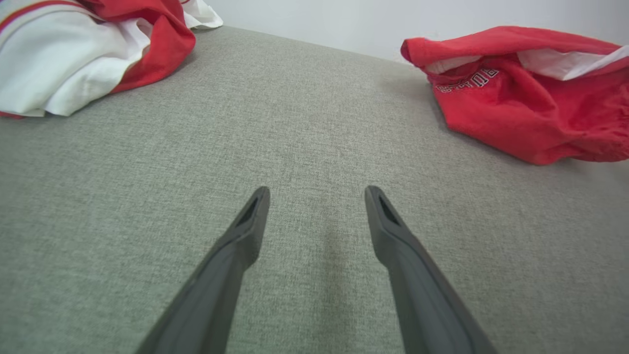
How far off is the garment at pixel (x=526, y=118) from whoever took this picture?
7.0 in

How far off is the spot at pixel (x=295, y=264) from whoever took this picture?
4.8 in

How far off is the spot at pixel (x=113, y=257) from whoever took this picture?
4.3 in

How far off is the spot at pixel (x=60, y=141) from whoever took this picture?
5.5 in

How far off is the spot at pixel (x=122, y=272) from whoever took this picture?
4.2 in

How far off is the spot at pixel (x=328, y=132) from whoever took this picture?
7.2 in

